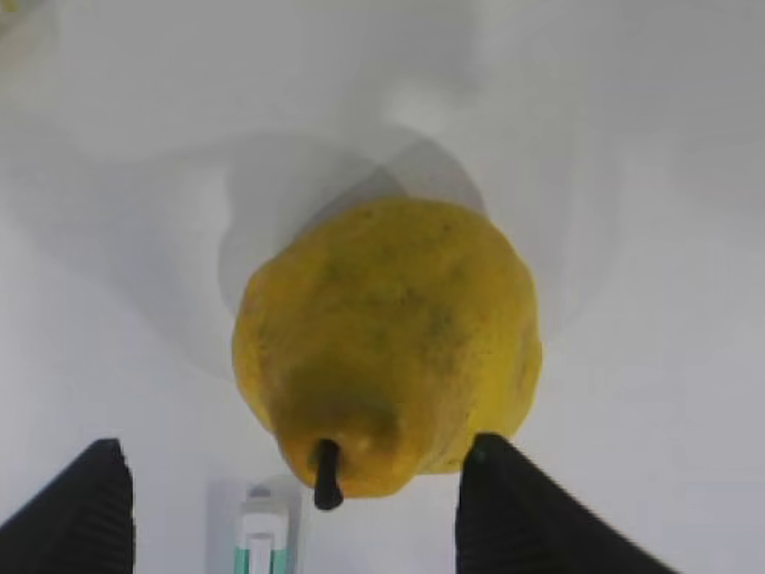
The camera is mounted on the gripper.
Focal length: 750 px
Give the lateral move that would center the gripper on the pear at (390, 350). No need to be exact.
right by 2 cm
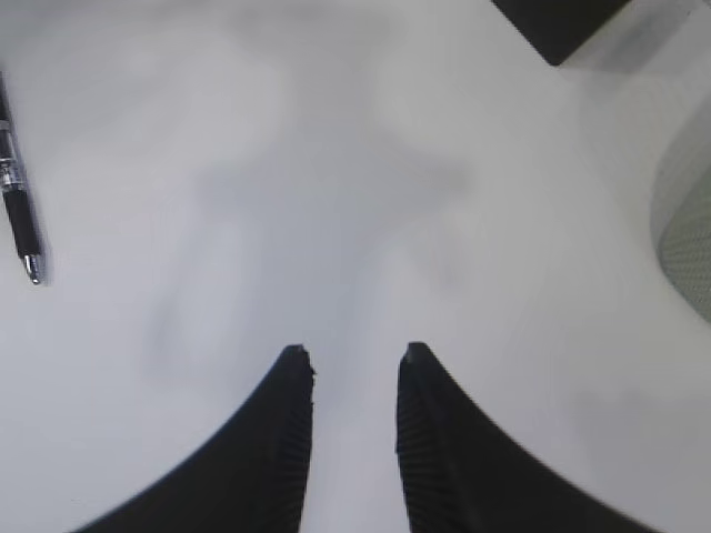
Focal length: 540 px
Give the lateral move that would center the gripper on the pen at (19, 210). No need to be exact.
left by 18 cm
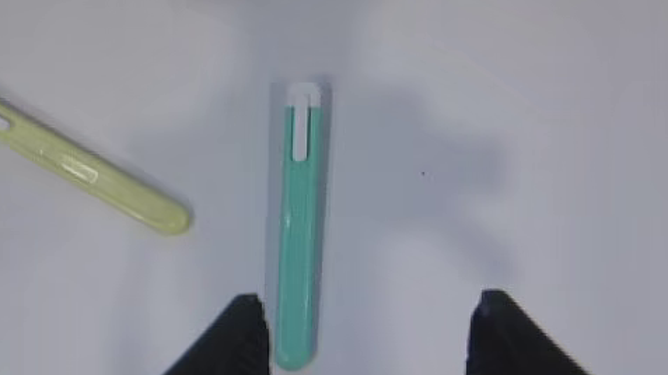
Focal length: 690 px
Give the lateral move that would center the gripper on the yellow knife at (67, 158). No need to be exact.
left by 13 cm
